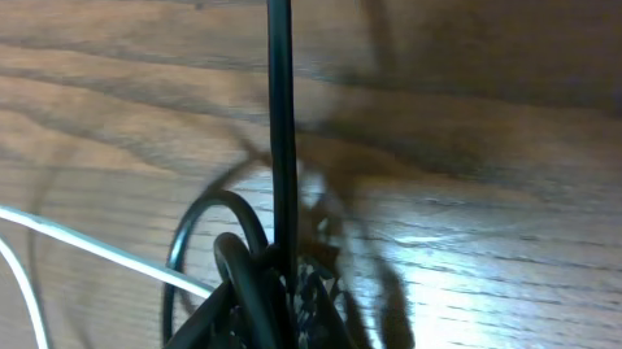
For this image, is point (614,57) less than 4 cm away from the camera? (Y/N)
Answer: N.
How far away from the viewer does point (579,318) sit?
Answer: Roughly 11.0 cm.
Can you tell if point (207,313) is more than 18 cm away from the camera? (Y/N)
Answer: N.
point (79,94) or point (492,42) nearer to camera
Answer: Point (492,42).
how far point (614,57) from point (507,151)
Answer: Roughly 2.8 cm.
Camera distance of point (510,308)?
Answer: Roughly 11.4 cm.
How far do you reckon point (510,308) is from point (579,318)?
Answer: Roughly 1.5 cm.
